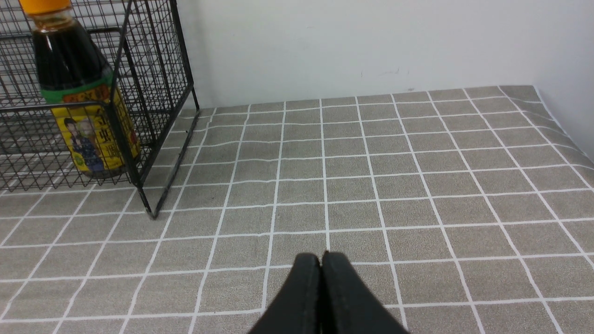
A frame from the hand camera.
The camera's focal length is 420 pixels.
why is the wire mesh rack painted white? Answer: The wire mesh rack is black, not white.
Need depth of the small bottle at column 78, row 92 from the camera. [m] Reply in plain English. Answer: Its depth is about 0.330 m.
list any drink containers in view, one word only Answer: Bottle
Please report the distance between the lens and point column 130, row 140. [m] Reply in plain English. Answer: I'd say 0.379 m.
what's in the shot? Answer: A grey surface with a pale grid pattern, with a black wire mesh rack and a dark bottle with a yellow and green label at the left, and a dark gripper at the bottom edge.
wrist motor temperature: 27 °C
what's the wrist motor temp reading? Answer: The wrist motor is at 27 °C.
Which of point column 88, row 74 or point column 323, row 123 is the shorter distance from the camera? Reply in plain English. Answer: The nearer one is point column 88, row 74.
